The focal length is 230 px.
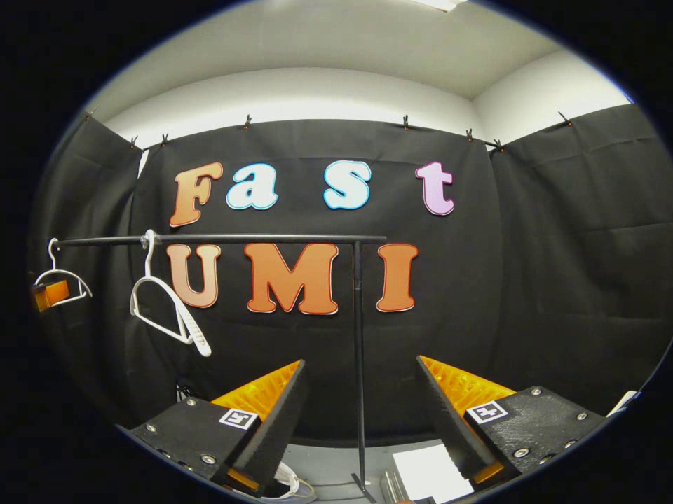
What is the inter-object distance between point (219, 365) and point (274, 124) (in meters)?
1.48

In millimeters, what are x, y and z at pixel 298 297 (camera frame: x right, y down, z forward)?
(-161, 216, 923)

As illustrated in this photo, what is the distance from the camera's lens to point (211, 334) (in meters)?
0.90

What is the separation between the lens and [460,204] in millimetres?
973

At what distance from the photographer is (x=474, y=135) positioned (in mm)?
1156

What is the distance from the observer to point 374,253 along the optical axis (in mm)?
940

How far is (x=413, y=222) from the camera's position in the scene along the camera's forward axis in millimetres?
955

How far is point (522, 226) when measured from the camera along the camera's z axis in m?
0.84

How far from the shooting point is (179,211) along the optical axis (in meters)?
0.94

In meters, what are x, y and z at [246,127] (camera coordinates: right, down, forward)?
(-0.528, -0.798, 1.011)

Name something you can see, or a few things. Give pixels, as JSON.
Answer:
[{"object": "white sheet", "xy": [427, 472]}]

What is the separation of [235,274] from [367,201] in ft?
2.26

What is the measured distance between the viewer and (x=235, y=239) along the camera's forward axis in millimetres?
388

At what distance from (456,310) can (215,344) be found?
1.19m

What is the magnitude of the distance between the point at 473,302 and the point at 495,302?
147mm
